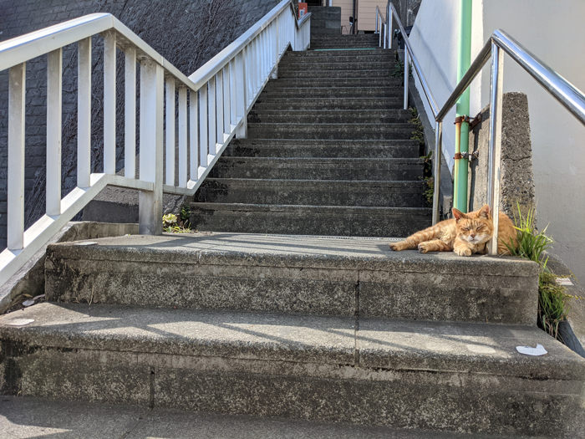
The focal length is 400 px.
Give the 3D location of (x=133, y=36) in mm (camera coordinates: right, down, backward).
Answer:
(-809, -930, -2021)

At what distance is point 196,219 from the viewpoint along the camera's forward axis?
10.3 ft

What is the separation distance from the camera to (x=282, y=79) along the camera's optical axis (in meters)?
5.77

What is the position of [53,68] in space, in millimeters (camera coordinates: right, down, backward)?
(-948, -599, -1574)

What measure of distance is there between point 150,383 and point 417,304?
102cm

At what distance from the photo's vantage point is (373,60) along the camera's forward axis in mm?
6473

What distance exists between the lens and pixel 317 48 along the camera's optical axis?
9727 mm

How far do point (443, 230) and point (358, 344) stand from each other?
36.4 inches

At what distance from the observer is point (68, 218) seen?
5.28 feet

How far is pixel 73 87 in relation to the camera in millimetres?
9375

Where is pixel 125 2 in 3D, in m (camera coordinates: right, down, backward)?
(-3.86, -5.04, -9.22)

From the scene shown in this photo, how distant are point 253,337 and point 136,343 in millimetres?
392

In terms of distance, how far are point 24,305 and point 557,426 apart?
1.97 metres

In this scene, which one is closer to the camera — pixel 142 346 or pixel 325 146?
pixel 142 346

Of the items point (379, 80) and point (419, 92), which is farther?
point (379, 80)

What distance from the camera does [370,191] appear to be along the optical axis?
329cm

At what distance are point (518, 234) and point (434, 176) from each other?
1091mm

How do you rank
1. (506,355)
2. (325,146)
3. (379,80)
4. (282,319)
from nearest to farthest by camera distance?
1. (506,355)
2. (282,319)
3. (325,146)
4. (379,80)

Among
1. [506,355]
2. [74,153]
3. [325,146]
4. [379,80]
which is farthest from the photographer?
[74,153]

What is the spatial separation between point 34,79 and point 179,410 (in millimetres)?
10918

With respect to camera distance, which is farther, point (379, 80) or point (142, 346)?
point (379, 80)

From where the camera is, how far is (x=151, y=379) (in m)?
1.34

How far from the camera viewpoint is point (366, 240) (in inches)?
93.4
